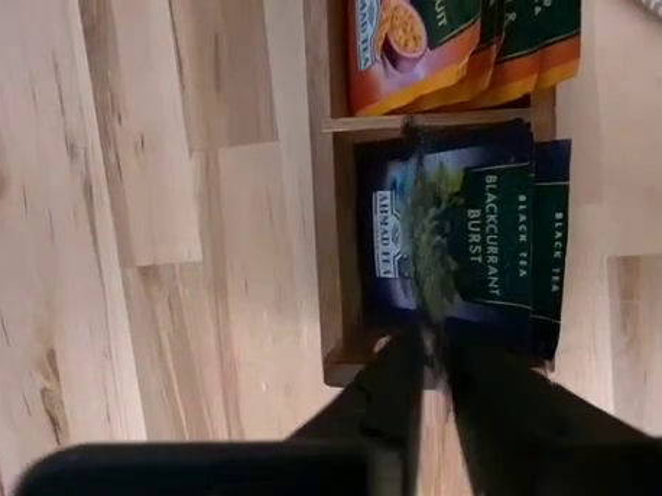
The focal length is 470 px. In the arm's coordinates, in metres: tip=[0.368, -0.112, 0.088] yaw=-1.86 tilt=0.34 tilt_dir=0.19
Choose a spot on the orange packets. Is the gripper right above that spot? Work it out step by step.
Orange packets: at (424, 42)
Spot straight below the gripper: (449, 316)
Gap right in the picture ≈ -0.008 m
Gap up in the picture ≈ 0.078 m
Picture right, in the arm's axes = (cos(yaw), sin(yaw)) = (cos(-1.86), sin(-1.86)) = (-0.285, -0.958)
Picture up, in the arm's axes = (-sin(yaw), cos(yaw)) = (0.958, -0.285)
Move = gap right * picture right + gap up * picture up = -0.008 * (-0.285, -0.958) + 0.078 * (0.958, -0.285) = (0.077, -0.015) m
Target = tip + move = (0.368, -0.112) + (0.077, -0.015) = (0.445, -0.127) m
Length of the move = sqrt(0.077^2 + (-0.015)^2) = 0.078 m
Lined up (within 0.02 m)? 0.078 >= 0.02, so no
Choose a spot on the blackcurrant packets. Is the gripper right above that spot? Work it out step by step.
Blackcurrant packets: at (483, 230)
Spot straight below the gripper: (449, 316)
Gap right in the picture ≈ 0.010 m
Gap up in the picture ≈ 0.025 m
Picture right, in the arm's axes = (cos(yaw), sin(yaw)) = (cos(-1.86), sin(-1.86)) = (-0.285, -0.958)
Picture up, in the arm's axes = (-sin(yaw), cos(yaw)) = (0.958, -0.285)
Move = gap right * picture right + gap up * picture up = 0.010 * (-0.285, -0.958) + 0.025 * (0.958, -0.285) = (0.021, -0.017) m
Target = tip + move = (0.368, -0.112) + (0.021, -0.017) = (0.389, -0.129) m
Length of the move = sqrt(0.021^2 + (-0.017)^2) = 0.027 m
Lined up (within 0.02 m)? 0.027 >= 0.02, so no
